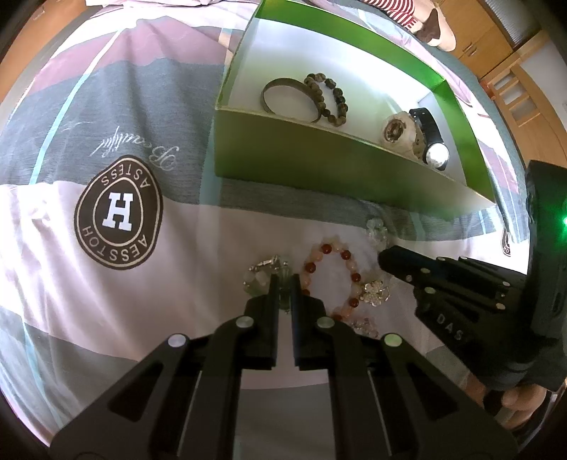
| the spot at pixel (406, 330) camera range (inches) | 6.5 |
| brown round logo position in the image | (119, 212) |
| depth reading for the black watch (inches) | 7.0 |
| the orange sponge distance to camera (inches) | Not found. |
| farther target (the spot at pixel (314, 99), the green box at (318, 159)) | spot at pixel (314, 99) |
